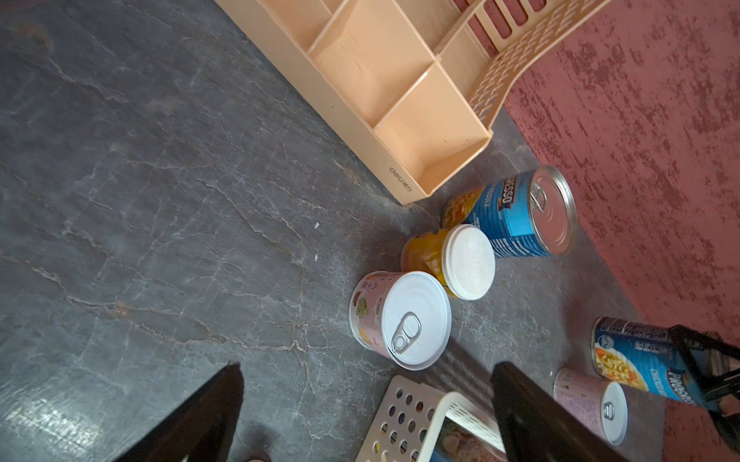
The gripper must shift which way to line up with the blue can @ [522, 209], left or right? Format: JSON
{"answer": "right"}
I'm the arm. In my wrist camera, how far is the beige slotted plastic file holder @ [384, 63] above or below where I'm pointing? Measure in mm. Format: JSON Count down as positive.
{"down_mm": -108}
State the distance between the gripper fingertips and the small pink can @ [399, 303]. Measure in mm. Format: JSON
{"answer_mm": 123}
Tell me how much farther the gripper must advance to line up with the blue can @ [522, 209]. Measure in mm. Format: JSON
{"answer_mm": 161}
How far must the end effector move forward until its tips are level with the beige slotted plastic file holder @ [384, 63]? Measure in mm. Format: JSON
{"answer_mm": 223}
